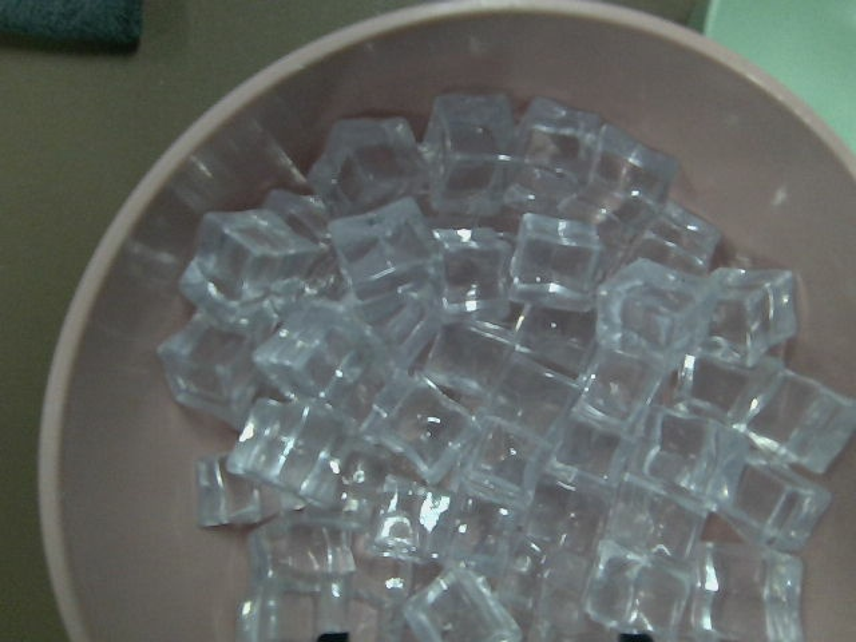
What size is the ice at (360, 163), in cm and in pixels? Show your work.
Actual size ≈ 2.9 cm
Opposite edges: (309, 181), (415, 144)
Size in pixels = √((415 − 309)² + (181 − 144)²) = 112 px
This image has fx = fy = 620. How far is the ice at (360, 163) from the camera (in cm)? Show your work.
Depth = focal length × actual size ÷ size in pixels = 620 × 2.9 ÷ 112 = 16.1 cm
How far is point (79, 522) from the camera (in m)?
0.127
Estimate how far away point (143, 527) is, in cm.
14.6
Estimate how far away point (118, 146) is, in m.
0.208
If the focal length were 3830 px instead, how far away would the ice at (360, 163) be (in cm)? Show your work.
Depth = focal length × actual size ÷ size in pixels = 3830 × 2.9 ÷ 112 = 99.2 cm
